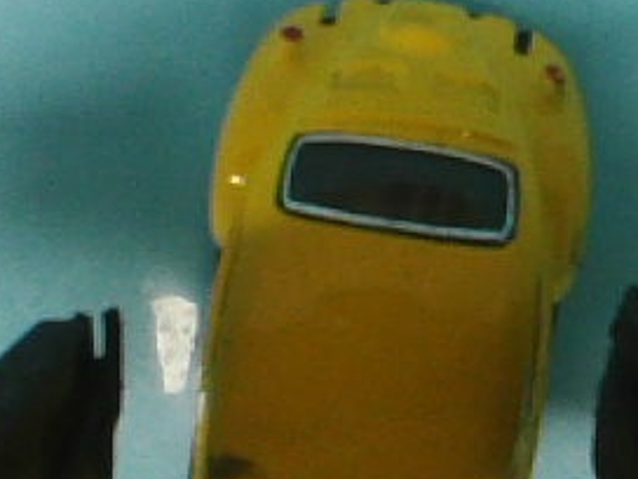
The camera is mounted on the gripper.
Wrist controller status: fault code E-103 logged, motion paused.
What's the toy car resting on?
A light blue surface
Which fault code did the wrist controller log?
The wrist controller logged fault code E-103.
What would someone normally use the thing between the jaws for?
It's a toy car, normally used for play or display.
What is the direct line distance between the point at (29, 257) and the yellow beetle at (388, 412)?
Around 67 mm
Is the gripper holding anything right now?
No, nothing gripped yet
